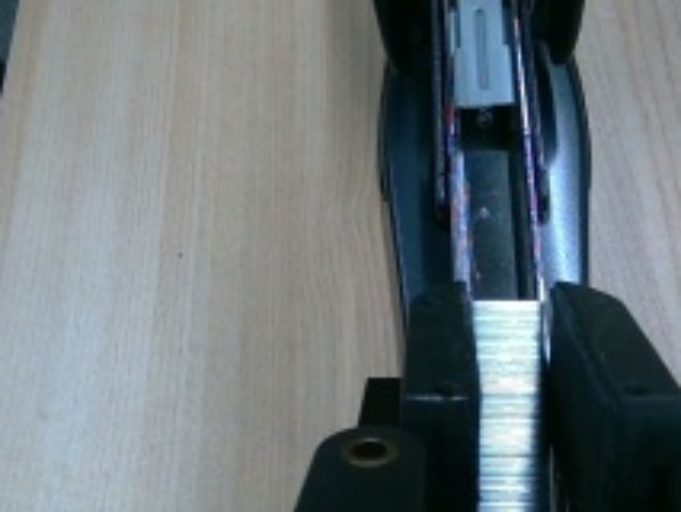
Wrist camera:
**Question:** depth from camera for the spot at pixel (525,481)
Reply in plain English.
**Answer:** The range from the camera to the spot at pixel (525,481) is 8.9 centimetres.

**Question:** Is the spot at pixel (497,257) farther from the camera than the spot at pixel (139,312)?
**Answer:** nope

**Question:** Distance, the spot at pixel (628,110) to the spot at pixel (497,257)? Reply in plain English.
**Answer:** Between the spot at pixel (628,110) and the spot at pixel (497,257), the distance is 9.2 centimetres.

